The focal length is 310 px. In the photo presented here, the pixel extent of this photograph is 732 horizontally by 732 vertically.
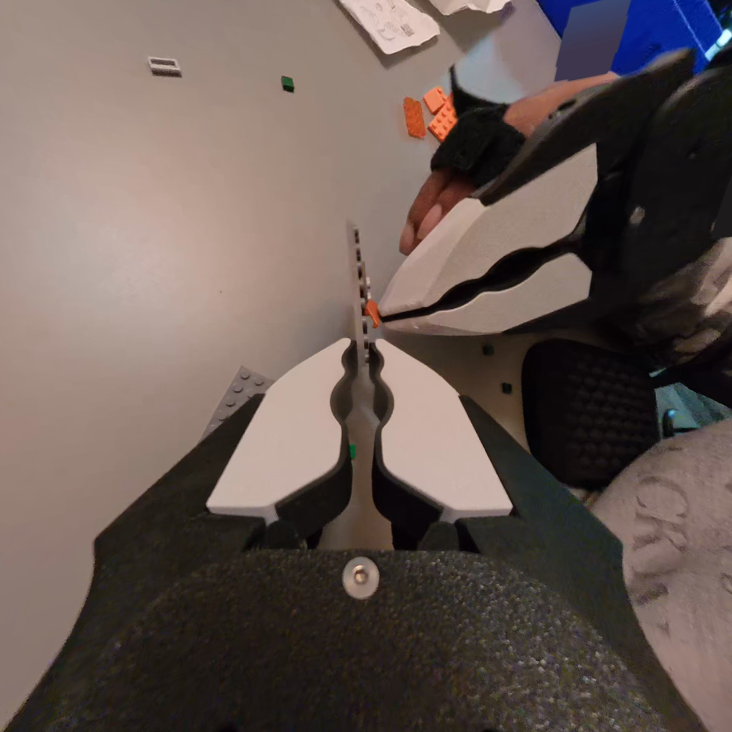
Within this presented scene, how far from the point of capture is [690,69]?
97 millimetres

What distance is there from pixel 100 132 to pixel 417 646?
25.3cm

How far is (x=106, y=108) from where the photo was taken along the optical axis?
0.168 m

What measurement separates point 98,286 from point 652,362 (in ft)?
1.468

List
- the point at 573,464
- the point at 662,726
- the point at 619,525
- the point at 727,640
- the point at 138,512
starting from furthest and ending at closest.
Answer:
the point at 573,464 → the point at 619,525 → the point at 727,640 → the point at 138,512 → the point at 662,726

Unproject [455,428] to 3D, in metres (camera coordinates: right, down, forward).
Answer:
(0.024, 0.017, 0.083)

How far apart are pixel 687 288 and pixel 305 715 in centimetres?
32.7

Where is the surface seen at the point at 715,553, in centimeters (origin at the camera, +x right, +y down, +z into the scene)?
(20.5, 11.0, 18.0)

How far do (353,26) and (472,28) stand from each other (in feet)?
0.576

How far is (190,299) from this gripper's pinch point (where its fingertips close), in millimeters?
101

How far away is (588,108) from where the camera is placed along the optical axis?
0.319 feet

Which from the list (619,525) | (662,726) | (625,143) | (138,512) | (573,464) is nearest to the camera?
(662,726)

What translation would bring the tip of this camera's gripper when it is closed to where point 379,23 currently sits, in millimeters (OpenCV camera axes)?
(13, -294, 128)

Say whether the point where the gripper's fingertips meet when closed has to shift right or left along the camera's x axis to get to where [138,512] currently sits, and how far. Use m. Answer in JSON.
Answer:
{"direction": "left", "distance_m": 0.044}

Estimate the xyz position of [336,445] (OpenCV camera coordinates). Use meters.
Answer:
(-0.007, 0.020, 0.077)

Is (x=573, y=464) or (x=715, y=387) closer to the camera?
(x=573, y=464)

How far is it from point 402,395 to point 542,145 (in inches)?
3.70

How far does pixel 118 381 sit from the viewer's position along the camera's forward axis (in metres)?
0.147

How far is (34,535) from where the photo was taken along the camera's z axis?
0.410 feet

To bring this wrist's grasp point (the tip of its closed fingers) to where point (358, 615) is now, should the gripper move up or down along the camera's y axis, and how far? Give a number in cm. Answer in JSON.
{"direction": "down", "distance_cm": 4.6}

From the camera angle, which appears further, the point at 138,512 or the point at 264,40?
the point at 264,40

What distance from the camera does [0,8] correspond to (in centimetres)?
15.6

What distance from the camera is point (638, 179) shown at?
0.109 meters

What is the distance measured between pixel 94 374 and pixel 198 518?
0.419 feet

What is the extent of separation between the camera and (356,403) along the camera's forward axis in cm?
19.6

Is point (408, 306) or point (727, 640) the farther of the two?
point (727, 640)

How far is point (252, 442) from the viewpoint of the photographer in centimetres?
7.7
